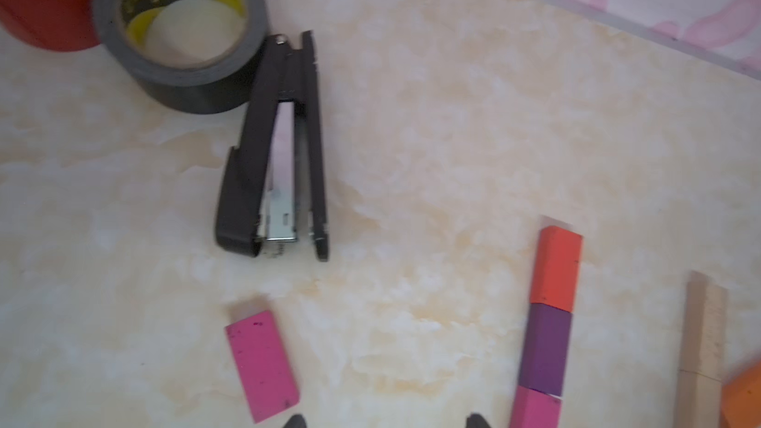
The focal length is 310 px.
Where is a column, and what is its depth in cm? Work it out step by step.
Pixel: (548, 348)
Endpoints: (522, 354), (566, 361)
Apparent span = √((566 - 522)² + (361 - 354)²) = 45 px
True span ≈ 3.4 cm
Depth = focal length · true span / apparent span = 310 · 3.4 / 45 = 23.4 cm
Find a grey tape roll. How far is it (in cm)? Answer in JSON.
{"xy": [183, 42], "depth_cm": 23.4}
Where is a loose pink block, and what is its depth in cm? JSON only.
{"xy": [262, 365], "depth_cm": 19.8}
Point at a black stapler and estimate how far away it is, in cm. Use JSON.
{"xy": [280, 152], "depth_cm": 21.1}
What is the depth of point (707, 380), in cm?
25.4
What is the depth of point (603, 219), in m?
0.277
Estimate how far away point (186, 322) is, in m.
0.207
